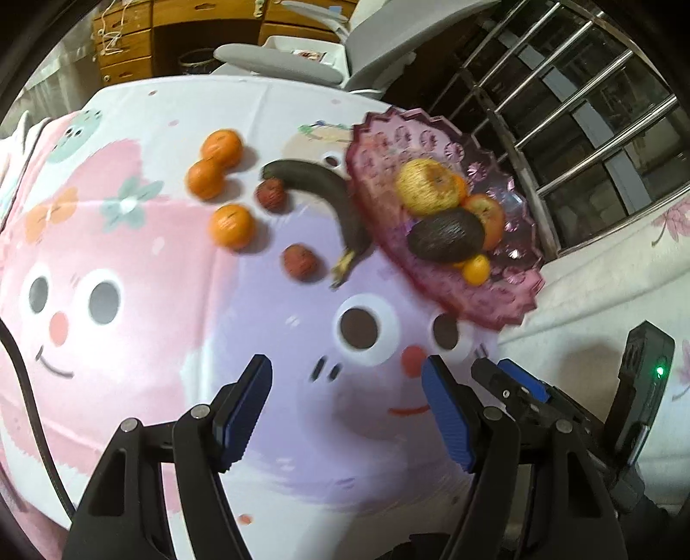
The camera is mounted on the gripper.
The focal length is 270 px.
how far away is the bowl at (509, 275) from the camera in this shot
The depth is 10.9in.

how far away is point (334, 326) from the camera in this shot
The depth is 9.2in.

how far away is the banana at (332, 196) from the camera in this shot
The depth is 9.7in.

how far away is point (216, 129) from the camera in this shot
The depth is 9.8in.

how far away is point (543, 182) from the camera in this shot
The depth is 13.6in.

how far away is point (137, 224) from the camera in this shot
The depth is 7.7in.

